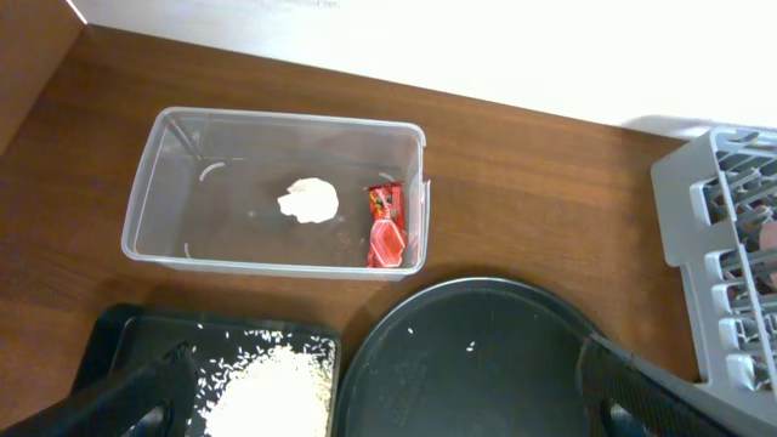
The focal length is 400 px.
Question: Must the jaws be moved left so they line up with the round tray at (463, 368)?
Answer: No

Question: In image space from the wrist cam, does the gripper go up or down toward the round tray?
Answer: down

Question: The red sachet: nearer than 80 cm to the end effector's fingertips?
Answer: Yes

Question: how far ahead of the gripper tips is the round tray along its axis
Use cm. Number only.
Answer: 28

